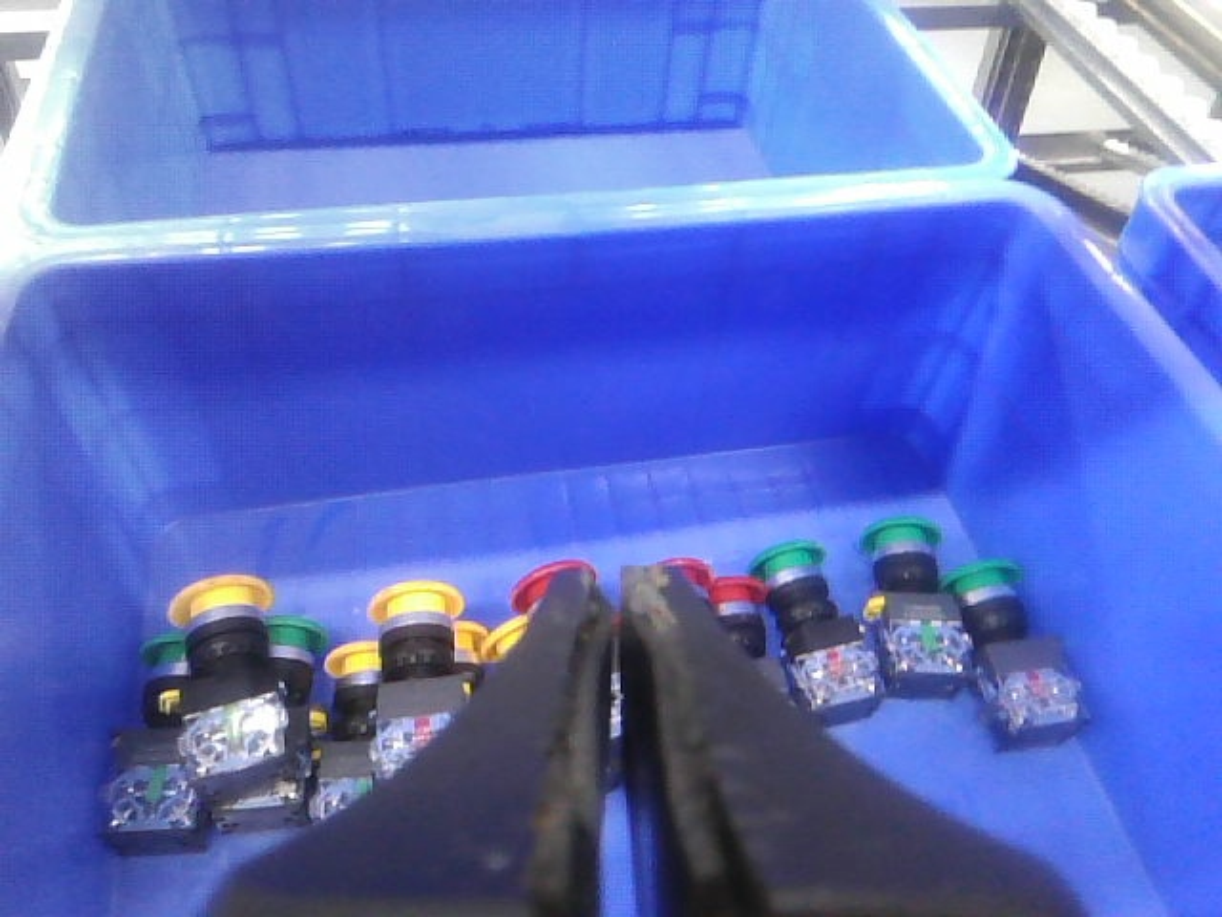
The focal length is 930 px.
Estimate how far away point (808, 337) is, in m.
0.445
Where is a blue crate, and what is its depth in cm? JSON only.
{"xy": [256, 119], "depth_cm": 64.5}
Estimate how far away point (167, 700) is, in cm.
34.6
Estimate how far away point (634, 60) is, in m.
0.668
